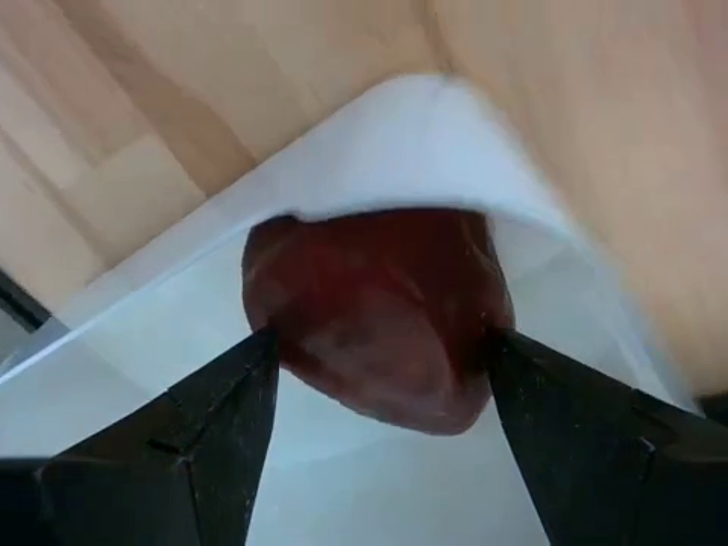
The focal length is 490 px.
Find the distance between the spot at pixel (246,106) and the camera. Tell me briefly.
Close to 138 mm.
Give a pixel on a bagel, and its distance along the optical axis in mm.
There isn't a bagel in this view.
